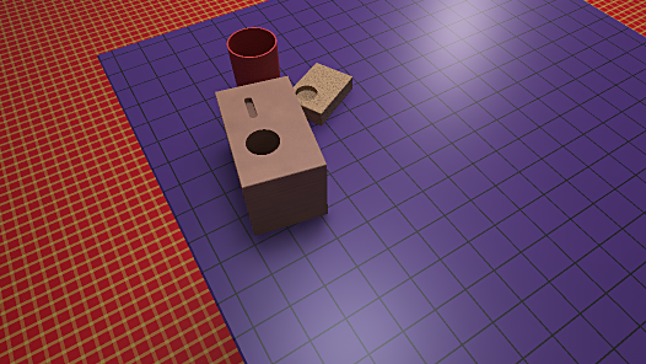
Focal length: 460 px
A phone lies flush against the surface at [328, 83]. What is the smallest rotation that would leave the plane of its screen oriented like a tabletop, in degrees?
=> Roughly 0°.
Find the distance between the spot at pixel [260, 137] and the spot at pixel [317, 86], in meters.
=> Roughly 0.131 meters.
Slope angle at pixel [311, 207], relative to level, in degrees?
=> Roughly 90°.
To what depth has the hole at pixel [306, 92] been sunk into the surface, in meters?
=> Roughly 0.007 meters.
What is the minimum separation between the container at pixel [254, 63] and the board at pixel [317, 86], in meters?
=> Roughly 0.013 meters.
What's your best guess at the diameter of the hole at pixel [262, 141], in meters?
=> Roughly 0.028 meters.
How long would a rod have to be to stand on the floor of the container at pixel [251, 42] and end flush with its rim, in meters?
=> Roughly 0.066 meters.
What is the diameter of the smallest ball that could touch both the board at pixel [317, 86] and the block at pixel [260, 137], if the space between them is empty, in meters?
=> Roughly 0.019 meters.
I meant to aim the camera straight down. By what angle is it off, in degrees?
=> Roughly 37°.
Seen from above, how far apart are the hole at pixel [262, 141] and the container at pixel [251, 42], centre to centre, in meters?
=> Roughly 0.138 meters.
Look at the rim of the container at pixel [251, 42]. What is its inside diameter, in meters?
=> Roughly 0.047 meters.
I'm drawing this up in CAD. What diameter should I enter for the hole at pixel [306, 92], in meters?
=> Roughly 0.024 meters.
